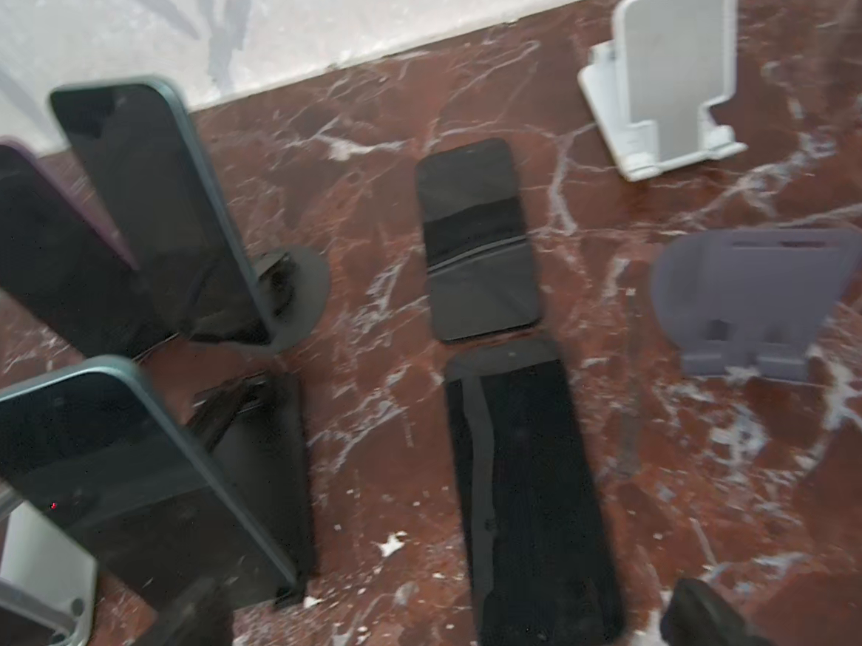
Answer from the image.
Were the flat phone moved across to the gripper's other side, would it appear right of the gripper in the image?
no
In the camera image, with column numbers increasing rightward, does the flat phone have a smaller or larger column number than the gripper?
larger
